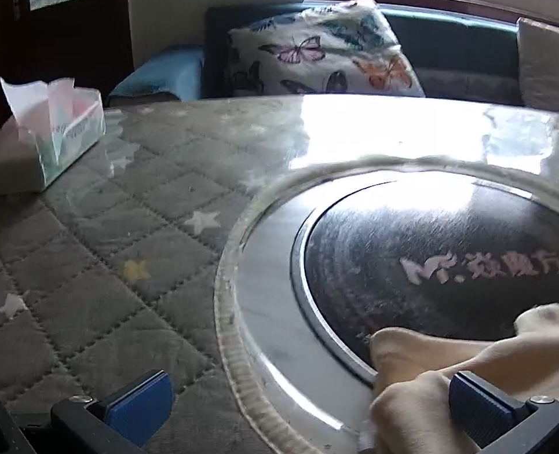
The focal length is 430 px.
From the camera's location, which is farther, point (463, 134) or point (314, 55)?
point (314, 55)

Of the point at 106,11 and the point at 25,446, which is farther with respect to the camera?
the point at 106,11

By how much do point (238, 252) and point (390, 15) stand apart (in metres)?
1.690

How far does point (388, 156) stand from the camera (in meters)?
0.363

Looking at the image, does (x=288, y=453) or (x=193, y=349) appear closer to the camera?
(x=288, y=453)

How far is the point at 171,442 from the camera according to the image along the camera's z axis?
0.145m

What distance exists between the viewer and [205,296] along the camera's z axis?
21.7cm

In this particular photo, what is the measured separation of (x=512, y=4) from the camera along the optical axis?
216.7 cm

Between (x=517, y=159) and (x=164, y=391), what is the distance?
1.248 feet

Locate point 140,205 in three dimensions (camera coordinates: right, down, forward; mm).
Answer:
(-99, -16, 297)

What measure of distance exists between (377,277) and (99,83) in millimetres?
2126

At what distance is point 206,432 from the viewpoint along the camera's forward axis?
15.0cm

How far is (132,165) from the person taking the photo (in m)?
0.355

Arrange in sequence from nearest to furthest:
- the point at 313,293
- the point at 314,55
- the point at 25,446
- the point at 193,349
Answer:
the point at 25,446 → the point at 193,349 → the point at 313,293 → the point at 314,55

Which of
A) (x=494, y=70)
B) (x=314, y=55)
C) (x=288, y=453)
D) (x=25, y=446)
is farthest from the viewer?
(x=494, y=70)

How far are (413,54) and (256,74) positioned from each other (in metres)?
0.711

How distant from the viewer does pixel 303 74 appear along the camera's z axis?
1367mm

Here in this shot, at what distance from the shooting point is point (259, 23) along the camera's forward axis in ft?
4.846

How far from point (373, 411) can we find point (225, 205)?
18.7cm

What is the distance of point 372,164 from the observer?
1.155ft

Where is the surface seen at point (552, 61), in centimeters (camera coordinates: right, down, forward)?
(121.0, -79.3, 156.5)

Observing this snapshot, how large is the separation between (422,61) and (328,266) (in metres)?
1.712

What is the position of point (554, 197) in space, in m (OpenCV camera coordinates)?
(0.230, -0.031, 0.311)
